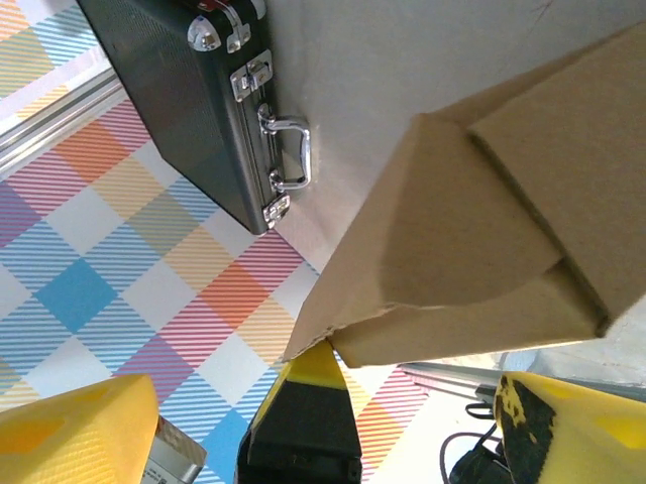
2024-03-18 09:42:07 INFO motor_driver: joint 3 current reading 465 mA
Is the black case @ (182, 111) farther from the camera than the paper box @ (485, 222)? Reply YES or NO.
YES

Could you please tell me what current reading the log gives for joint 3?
465 mA

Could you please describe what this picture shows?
A gripper with yellow-tipped fingers is near a brown cardboard object, with a black case with silver fittings and a colourful checkered surface also in view.

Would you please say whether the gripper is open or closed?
The gripper looks open, with its yellow-tipped fingers spread apart.

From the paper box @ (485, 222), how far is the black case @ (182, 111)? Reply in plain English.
The distance separating the paper box @ (485, 222) and the black case @ (182, 111) is roughly 35.0 cm.

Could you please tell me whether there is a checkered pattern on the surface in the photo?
Yes, the surface has a colourful checkered pattern.

